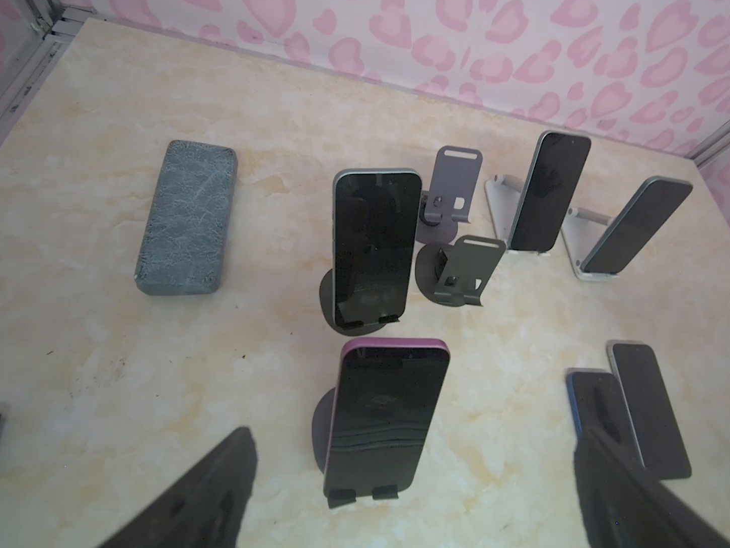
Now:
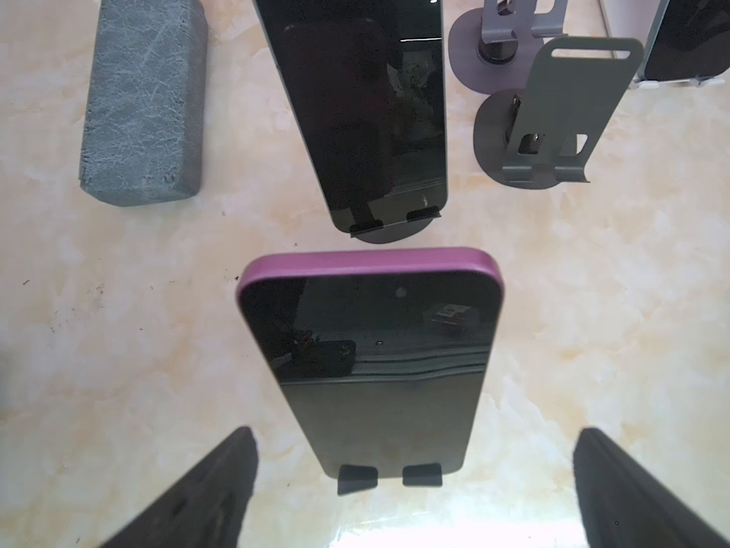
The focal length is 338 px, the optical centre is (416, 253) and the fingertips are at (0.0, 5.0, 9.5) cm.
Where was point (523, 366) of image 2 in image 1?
[445, 424]
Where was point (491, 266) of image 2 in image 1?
[447, 349]
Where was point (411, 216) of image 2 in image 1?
[380, 320]
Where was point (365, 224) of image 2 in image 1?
[353, 322]
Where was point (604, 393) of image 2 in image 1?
[493, 442]
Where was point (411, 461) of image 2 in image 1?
[378, 484]
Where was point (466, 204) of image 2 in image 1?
[410, 313]
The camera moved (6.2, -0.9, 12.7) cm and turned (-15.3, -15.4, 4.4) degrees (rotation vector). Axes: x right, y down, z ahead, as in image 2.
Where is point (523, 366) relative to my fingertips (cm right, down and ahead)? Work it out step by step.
In image 1: (445, 424)
Lens distortion: small, but non-square pixels can throw off triangulation
Depth ≈ 23.2 cm
Right of the camera ≈ 7.4 cm
Down from the camera ≈ 7.2 cm
Offset = (right, down, depth) - fingertips = (7.4, 7.2, 23.2) - (0.0, 5.0, 9.5) = (7.4, 2.2, 13.7) cm
Would closing now pinch that exact spot? no
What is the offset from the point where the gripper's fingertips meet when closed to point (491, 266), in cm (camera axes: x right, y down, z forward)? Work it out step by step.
In image 1: (447, 349)
Lens distortion: small
With the camera's turn undone = (447, 349) rotated by (15.3, 15.4, -4.4) degrees = (545, 253)
Disparity in x = 545 - 491 = 54 px
Pixels from centre = 545 - 416 = 129 px
Depth = (focal length * move right - pixels from centre * move ahead) / disparity = (338 * 6.2 - 129 * 12.7) / 54 = (2095.6 - 1638.3) / 54 = 457.3 / 54 = 8.5 cm
Right of the camera = (x - centre x) * depth / focal length = (491 - 416) * 8.5 / 338 = 1.9 cm
Down from the camera = (y - centre y) * depth / focal length = (266 - 253) * 8.5 / 338 = 0.3 cm
Offset = (right, down, depth) - fingertips = (1.9, 0.3, 8.5) - (0.0, 5.0, 9.5) = (1.9, -4.7, -1.0) cm
Would closing now pinch that exact spot? no
